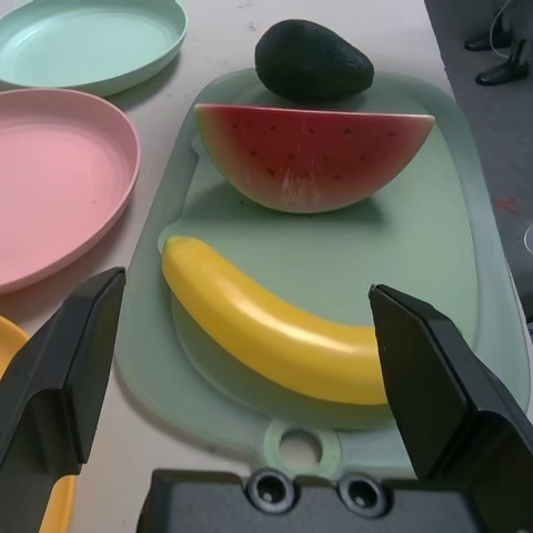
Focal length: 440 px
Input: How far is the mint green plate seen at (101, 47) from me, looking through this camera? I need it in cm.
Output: The mint green plate seen at (101, 47) sits about 43.5cm away.
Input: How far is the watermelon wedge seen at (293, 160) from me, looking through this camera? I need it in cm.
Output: The watermelon wedge seen at (293, 160) sits about 25.9cm away.
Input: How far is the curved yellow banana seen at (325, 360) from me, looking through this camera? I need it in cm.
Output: The curved yellow banana seen at (325, 360) sits about 19.5cm away.
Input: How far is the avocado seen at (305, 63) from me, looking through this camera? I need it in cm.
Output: The avocado seen at (305, 63) sits about 32.7cm away.
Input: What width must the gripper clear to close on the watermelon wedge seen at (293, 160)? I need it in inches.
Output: About 2.4in, judging by the image.
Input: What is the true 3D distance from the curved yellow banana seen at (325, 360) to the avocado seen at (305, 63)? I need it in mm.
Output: About 236mm.
